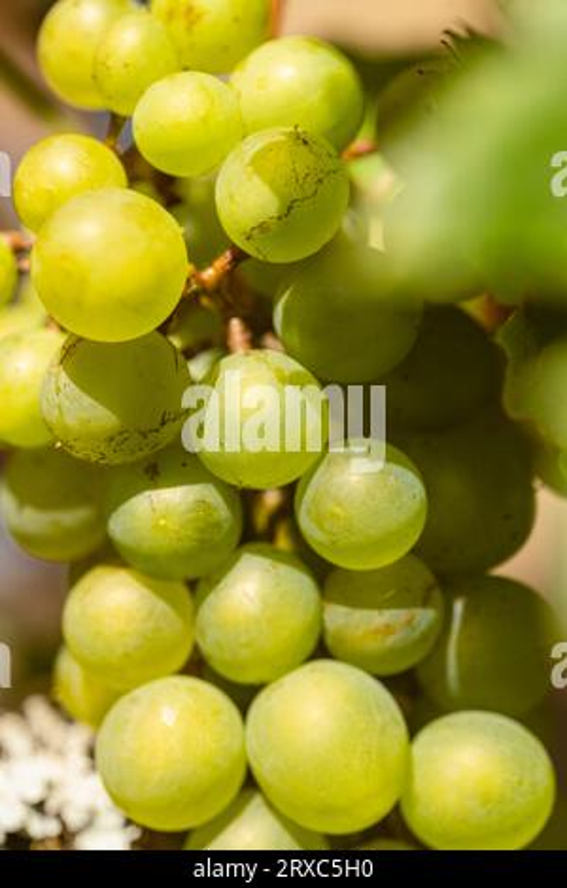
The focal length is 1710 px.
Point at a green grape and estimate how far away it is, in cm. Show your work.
Location: (327, 747)
Edges: (288, 675), (371, 822)
Span in pixels = sqrt((371 - 288)^2 + (822 - 675)^2) = 169 px
Actual span: about 1.6 cm
Distance from the camera = focal length * actual span / span in pixels = 1710 * 1.6 / 169 = 16.2 cm
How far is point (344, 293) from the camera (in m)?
0.160
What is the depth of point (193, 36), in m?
0.169
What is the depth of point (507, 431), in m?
0.176
